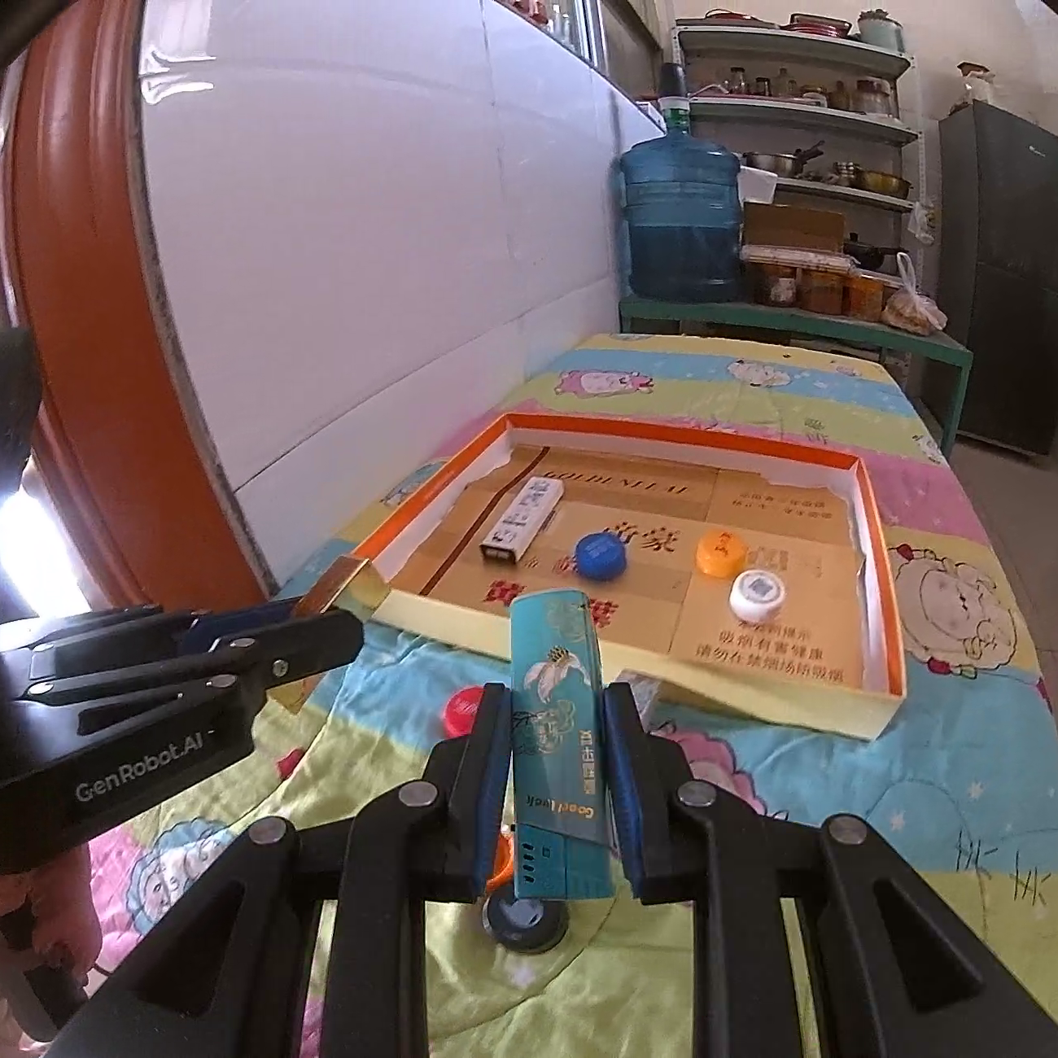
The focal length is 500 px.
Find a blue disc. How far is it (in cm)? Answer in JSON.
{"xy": [598, 556], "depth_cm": 28.6}
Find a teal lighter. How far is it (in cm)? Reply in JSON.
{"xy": [562, 824], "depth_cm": 10.2}
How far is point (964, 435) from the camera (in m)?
1.54
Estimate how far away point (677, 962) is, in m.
0.13
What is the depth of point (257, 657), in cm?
11.7
